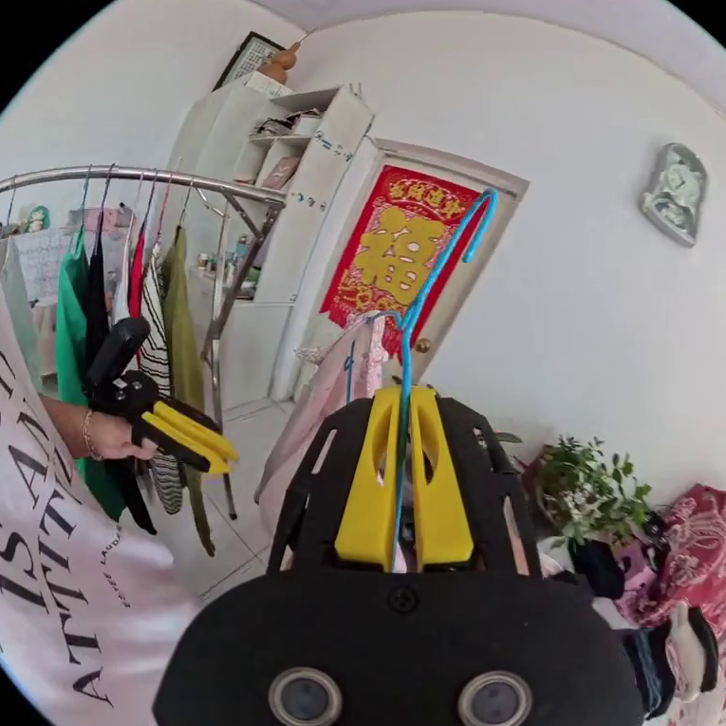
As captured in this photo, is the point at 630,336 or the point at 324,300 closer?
the point at 630,336

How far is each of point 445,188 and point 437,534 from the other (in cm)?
145.4

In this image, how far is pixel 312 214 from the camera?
1.366m

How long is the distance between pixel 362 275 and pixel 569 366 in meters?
1.159

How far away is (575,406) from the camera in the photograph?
917 mm

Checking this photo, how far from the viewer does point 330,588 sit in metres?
0.042

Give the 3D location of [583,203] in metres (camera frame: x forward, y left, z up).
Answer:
(0.790, -0.911, 0.730)

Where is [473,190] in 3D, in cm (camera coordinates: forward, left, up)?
(105.6, -48.9, 83.1)

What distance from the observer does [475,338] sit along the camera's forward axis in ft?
3.754

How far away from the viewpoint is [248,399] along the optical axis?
1.793 metres

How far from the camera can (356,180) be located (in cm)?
132.4

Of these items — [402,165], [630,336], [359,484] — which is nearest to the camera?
[359,484]

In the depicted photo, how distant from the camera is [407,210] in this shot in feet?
4.156

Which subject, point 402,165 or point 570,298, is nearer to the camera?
point 570,298

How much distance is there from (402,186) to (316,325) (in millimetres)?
975

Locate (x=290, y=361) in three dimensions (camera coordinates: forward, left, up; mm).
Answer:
(1808, 496, 18)

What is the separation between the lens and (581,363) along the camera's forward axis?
89.2 centimetres

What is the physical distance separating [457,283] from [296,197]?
3.030ft

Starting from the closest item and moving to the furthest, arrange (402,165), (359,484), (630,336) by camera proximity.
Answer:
(359,484)
(630,336)
(402,165)

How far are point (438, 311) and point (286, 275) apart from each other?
0.890 meters

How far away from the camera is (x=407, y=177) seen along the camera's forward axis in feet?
4.023

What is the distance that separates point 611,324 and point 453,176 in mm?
994

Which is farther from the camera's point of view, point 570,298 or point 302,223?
point 302,223
